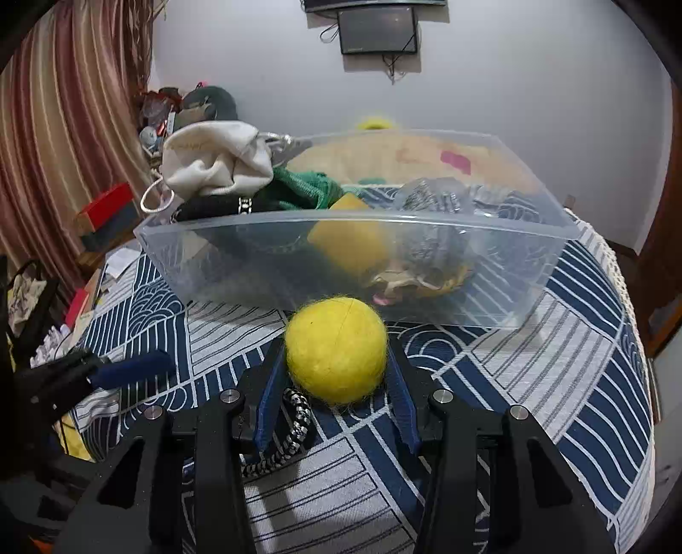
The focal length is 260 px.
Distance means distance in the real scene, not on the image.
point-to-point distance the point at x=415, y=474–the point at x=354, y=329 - 70 millimetres
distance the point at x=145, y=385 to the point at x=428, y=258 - 197 millimetres
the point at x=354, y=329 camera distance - 104 millimetres
